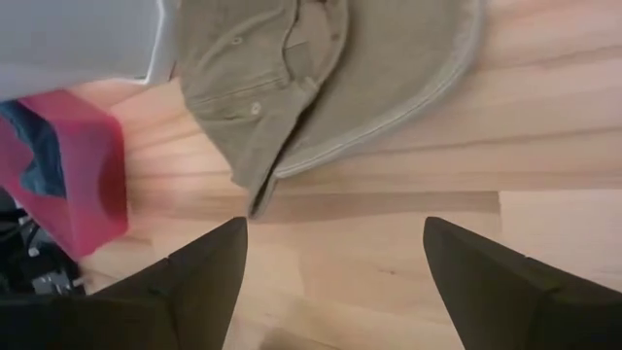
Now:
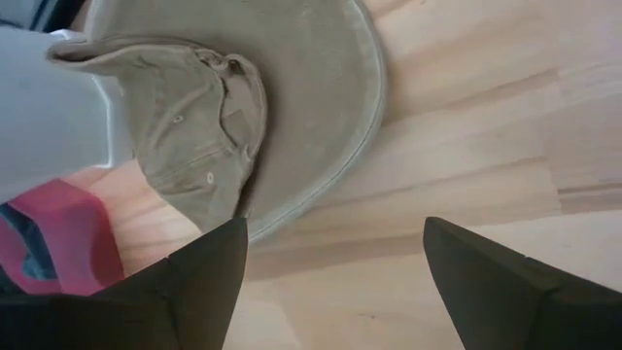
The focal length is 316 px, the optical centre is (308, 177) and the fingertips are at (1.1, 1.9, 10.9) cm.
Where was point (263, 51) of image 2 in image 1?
out of view
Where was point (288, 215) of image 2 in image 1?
[337, 150]
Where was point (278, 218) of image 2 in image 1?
[329, 151]
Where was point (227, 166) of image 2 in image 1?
[278, 99]
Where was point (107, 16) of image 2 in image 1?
out of view
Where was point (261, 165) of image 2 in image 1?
[322, 98]
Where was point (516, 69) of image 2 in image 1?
out of view
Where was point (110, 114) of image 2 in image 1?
[160, 25]
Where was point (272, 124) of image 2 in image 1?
[346, 58]
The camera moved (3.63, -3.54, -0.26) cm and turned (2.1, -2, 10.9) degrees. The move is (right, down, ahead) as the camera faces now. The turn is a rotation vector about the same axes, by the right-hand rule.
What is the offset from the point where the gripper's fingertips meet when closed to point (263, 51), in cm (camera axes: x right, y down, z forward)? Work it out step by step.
Same point in image 1: out of view, so can't triangulate
Depth ≈ 17.0 cm
Right of the camera = (x - centre x) · depth / focal length = (263 - 308) · 17.0 / 316 = -2.4 cm
Down from the camera = (y - centre y) · depth / focal length = (51 - 177) · 17.0 / 316 = -6.8 cm
From the fingertips = (right, down, depth) - fingertips = (-2.4, -6.8, 17.0) - (1.1, 1.9, 10.9) = (-3.5, -8.7, 6.1) cm
Between the fingers? no
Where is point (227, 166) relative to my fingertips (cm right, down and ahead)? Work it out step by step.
Same point in image 1: (278, 99)
Lens distortion: small
Corrected for the turn = (278, 99) rotated by (-2.1, 2, -10.9) degrees = (276, 117)
Disparity in x = 276 - 227 = 49 px
Pixels from centre = 276 - 308 = -32 px
Depth = (focal length · move right - pixels from centre · move ahead) / disparity = (316 · 3.63 - (-32) · (-0.26)) / 49 = (1147.08 - 8.32) / 49 = 1138.76 / 49 = 23.2 cm
Right of the camera = (x - centre x) · depth / focal length = (227 - 308) · 23.2 / 316 = -5.9 cm
Down from the camera = (y - centre y) · depth / focal length = (166 - 177) · 23.2 / 316 = -0.8 cm
From the fingertips = (right, down, depth) - fingertips = (-5.9, -0.8, 23.2) - (1.1, 1.9, 10.9) = (-7.0, -2.7, 12.3) cm
Between the fingers? no
